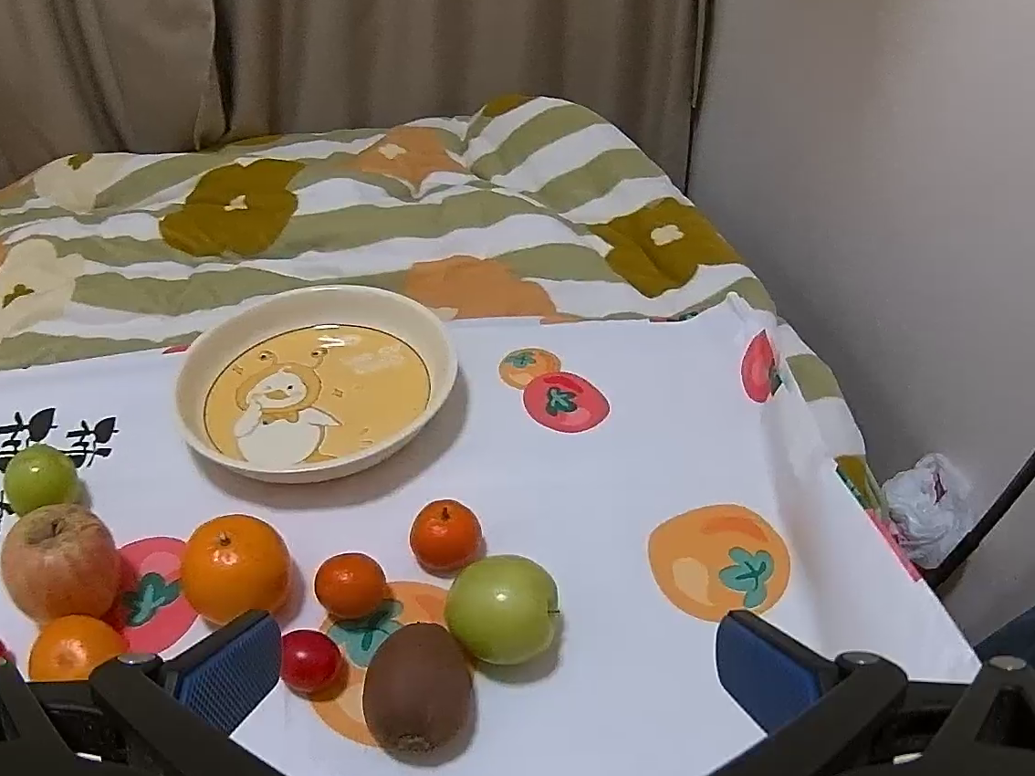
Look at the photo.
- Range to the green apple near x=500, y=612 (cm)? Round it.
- ~31 centimeters
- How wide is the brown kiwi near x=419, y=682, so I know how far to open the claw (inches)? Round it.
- ~2 inches
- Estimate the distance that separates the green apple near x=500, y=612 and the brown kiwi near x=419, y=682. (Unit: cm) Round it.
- ~5 centimeters
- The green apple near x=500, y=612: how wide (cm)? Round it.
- ~5 centimeters
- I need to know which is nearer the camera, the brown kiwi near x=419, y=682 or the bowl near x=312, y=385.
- The brown kiwi
